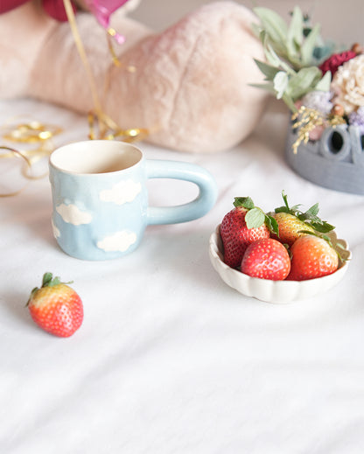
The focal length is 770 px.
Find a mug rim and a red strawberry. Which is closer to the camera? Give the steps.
Mug rim: pixel (94, 144), depth: about 68.0 cm
Red strawberry: pixel (241, 229), depth: about 61.1 cm
Depths: 61.1 < 68.0
Closer: red strawberry
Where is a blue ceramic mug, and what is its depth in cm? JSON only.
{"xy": [115, 196], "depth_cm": 62.8}
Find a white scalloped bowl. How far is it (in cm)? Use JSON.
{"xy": [276, 286], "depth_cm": 58.4}
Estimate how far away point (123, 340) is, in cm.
58.2
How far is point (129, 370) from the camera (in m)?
0.56
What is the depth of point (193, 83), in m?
0.85
